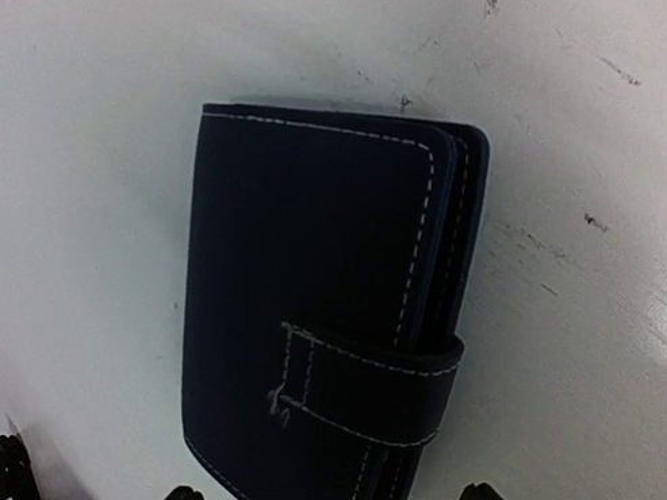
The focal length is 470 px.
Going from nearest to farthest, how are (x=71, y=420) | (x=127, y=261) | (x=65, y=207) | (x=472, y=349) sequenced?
(x=472, y=349)
(x=127, y=261)
(x=65, y=207)
(x=71, y=420)

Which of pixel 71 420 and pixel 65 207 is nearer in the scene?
pixel 65 207

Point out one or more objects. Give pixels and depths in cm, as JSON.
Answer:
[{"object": "small dark blue wallet-like pouch", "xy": [319, 341], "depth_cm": 9.3}]

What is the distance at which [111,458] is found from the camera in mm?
204

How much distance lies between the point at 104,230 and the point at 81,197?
0.080 feet

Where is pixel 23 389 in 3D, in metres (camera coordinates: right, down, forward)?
(-0.219, 0.096, 0.268)

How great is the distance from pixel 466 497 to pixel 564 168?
0.240 ft

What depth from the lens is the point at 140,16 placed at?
15.2cm

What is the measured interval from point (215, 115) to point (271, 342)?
5.7cm

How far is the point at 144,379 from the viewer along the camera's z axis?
0.570 ft

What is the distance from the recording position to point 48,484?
11.04 inches

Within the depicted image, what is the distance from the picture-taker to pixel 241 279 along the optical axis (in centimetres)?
10.9

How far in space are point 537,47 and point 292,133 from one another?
0.056m

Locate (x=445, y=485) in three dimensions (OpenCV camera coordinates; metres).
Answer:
(0.029, 0.061, 0.109)

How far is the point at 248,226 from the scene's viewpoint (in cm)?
10.6

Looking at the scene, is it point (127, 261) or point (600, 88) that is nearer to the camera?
point (600, 88)

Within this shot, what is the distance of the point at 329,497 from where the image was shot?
9.9 cm

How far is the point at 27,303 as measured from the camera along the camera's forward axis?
0.237 metres
